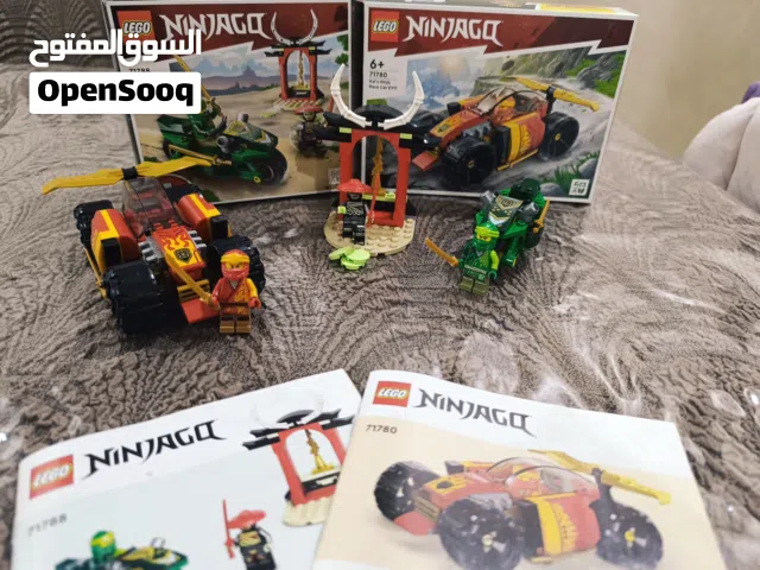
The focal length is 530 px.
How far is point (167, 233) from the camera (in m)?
0.27
